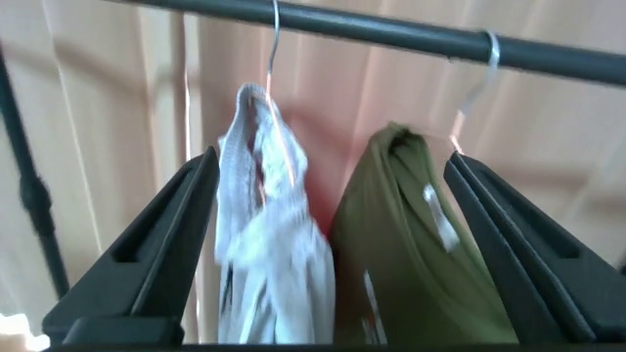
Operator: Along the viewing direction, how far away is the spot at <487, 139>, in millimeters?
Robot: Estimated at 471 millimeters.
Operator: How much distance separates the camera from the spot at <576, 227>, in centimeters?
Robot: Maybe 55.3 centimeters.
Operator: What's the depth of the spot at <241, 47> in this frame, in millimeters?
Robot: It's about 433 millimeters away.
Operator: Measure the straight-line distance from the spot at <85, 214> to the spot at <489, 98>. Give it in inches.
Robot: approx 31.5 inches
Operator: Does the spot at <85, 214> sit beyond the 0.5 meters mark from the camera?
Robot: Yes
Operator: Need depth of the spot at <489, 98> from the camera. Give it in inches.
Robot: Roughly 17.2 inches.
